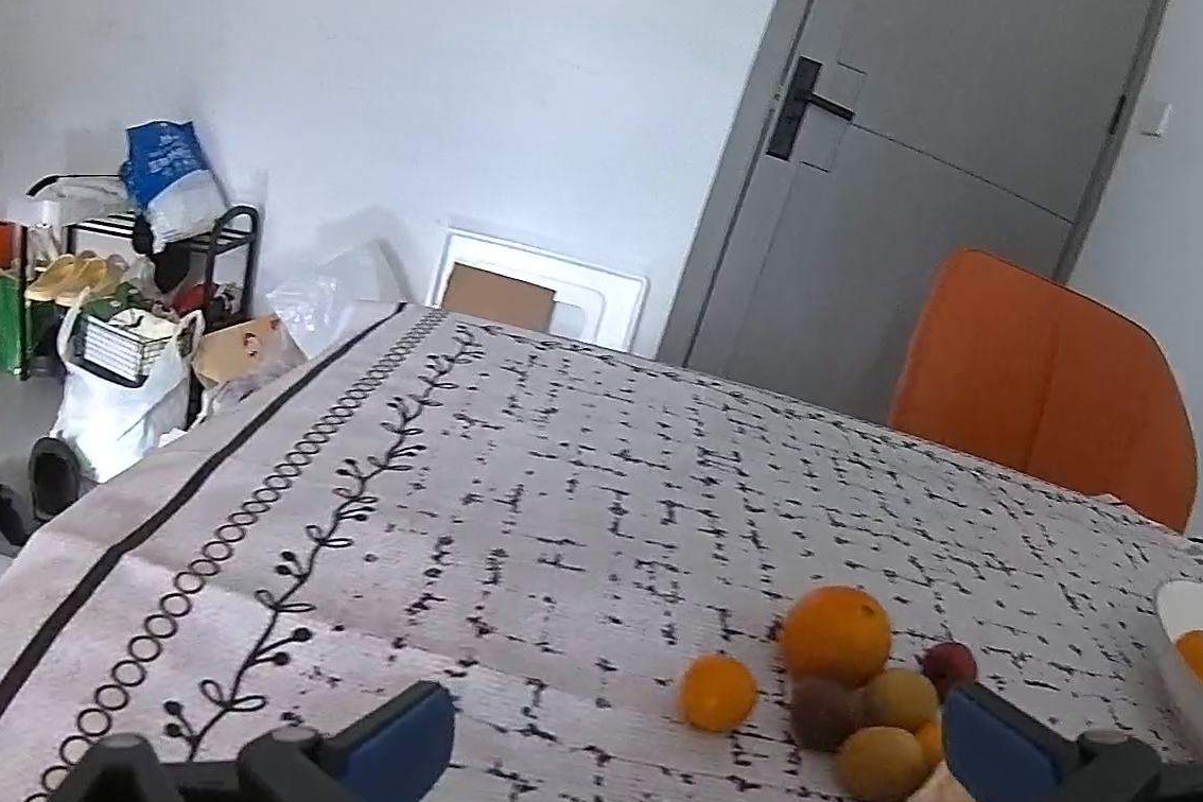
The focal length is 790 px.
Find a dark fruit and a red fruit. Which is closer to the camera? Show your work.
Dark fruit: pixel (824, 711), depth ≈ 25.4 cm
Red fruit: pixel (948, 663), depth ≈ 29.9 cm
Depths: 25.4 < 29.9
Closer: dark fruit
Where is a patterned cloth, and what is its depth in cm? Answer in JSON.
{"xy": [536, 524], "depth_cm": 31.9}
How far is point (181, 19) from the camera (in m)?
1.30
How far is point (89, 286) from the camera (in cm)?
134.1
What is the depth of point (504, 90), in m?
1.50
